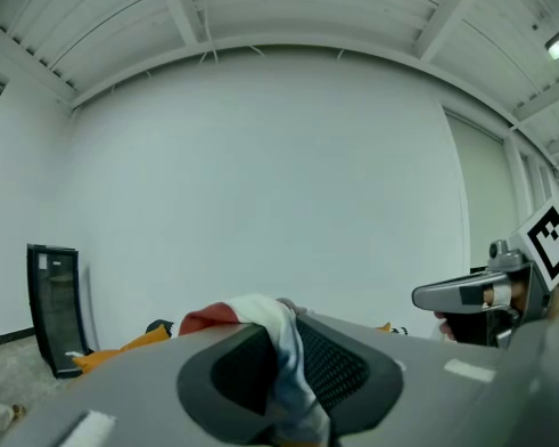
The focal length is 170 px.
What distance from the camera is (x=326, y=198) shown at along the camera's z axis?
0.933 m

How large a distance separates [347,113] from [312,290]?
1147 millimetres

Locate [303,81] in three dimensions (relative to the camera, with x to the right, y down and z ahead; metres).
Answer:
(0.158, -1.040, 1.059)

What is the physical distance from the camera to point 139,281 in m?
0.917

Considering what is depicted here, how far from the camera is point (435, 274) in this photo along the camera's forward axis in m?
0.834

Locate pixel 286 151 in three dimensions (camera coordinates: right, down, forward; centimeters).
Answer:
(3.7, -43.1, 98.4)

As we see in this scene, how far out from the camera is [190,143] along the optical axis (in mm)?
1027

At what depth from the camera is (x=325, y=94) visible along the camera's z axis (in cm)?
103.3

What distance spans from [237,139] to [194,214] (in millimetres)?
526

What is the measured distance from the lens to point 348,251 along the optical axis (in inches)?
34.91

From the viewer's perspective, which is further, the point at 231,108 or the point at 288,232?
the point at 231,108

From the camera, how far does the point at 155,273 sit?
919 millimetres

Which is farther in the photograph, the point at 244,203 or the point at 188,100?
the point at 188,100

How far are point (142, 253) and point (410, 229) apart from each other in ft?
5.527

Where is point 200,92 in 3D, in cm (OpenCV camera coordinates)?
(-60.4, -99.5, 109.1)

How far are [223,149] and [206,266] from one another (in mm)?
700

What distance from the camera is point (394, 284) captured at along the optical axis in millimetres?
845

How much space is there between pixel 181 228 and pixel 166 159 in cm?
49.9

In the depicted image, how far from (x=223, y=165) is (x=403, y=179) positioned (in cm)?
112.0

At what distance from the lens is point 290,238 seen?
2.996 ft
